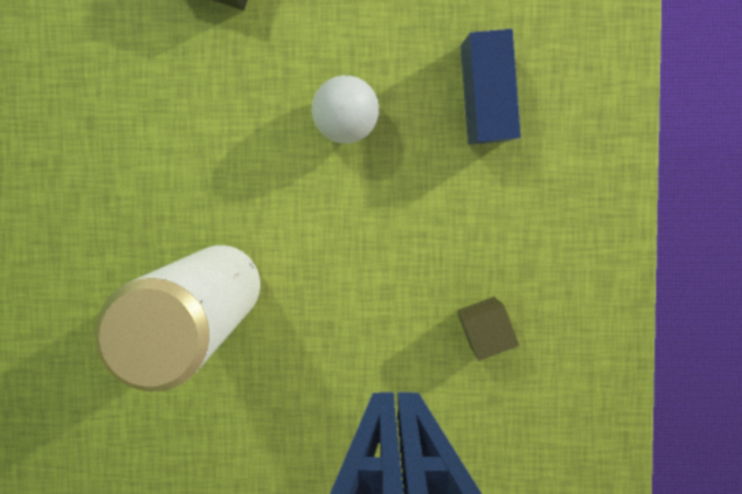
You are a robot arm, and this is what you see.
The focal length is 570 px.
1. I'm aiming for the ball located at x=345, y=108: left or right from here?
left
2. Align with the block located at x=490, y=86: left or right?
right
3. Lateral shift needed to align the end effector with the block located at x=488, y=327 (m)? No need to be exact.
right by 0.07 m
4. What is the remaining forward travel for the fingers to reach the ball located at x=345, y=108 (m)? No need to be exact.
0.25 m
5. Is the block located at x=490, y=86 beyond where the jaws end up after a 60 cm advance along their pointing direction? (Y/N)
N
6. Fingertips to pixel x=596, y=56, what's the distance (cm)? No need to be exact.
34 cm
